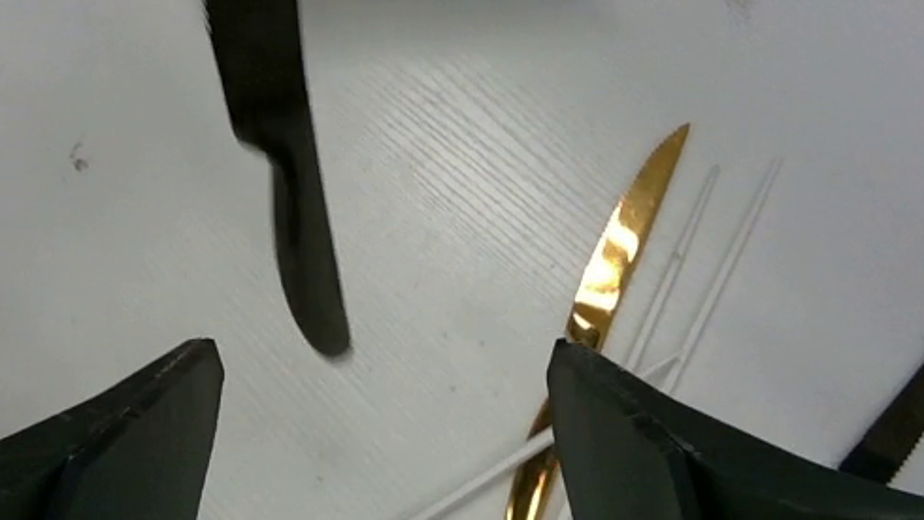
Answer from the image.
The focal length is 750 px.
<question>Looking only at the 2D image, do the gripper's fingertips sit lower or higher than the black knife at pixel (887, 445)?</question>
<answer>Higher.</answer>
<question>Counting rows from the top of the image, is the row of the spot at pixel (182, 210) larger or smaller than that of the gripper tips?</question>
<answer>Smaller.</answer>
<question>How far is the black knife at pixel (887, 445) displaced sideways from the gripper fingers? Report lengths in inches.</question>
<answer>8.4 to the right</answer>
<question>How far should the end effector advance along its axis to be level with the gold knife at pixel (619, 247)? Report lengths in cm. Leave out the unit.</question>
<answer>15.0</answer>
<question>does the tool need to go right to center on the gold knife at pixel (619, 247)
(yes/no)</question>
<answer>Yes.</answer>
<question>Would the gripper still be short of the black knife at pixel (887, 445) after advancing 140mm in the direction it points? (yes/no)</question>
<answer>No.</answer>
